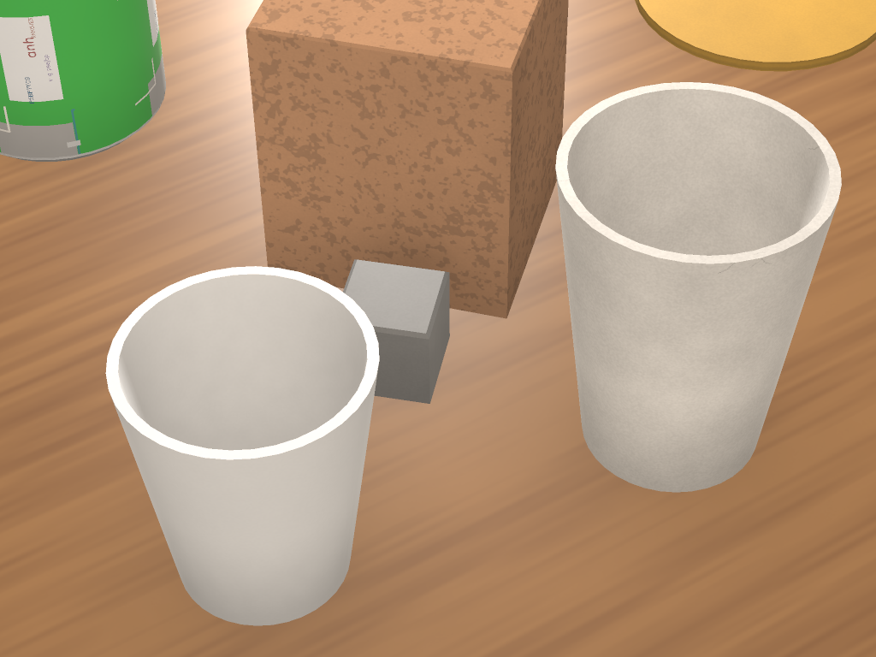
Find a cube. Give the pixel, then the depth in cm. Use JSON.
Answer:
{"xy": [404, 324], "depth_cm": 56.0}

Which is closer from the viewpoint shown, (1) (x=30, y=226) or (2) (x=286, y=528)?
(2) (x=286, y=528)

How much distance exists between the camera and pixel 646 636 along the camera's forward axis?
516 millimetres

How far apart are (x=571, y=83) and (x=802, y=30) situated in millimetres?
88

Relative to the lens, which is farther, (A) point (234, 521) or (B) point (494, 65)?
(B) point (494, 65)

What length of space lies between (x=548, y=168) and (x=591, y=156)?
0.10m

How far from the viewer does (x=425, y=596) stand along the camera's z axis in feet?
1.73

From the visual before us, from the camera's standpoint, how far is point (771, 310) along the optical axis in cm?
49.8

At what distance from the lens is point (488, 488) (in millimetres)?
553

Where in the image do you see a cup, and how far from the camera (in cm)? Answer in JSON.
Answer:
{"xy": [244, 394], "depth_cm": 52.7}

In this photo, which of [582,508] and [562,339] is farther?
[562,339]

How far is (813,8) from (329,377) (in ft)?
0.95

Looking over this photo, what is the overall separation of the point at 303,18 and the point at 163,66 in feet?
0.45

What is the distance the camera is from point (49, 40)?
0.62 m

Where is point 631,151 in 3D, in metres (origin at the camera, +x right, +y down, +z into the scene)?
(0.053, -0.048, 0.535)

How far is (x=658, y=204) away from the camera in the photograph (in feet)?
1.80

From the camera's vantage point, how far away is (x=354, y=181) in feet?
1.90

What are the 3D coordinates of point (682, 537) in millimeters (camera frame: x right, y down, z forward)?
(67, 58, 540)

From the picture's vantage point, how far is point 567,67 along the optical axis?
0.69 m
